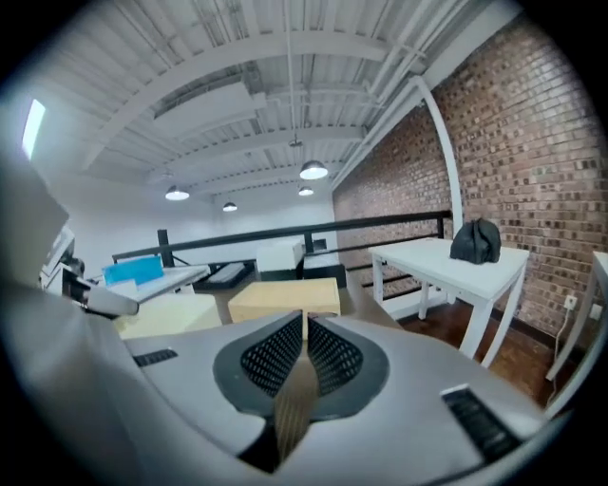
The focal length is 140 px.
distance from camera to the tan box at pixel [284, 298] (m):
0.291
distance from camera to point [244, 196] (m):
5.361
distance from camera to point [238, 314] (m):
0.279
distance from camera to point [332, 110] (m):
2.107
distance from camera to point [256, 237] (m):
1.163
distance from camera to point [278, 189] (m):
5.432
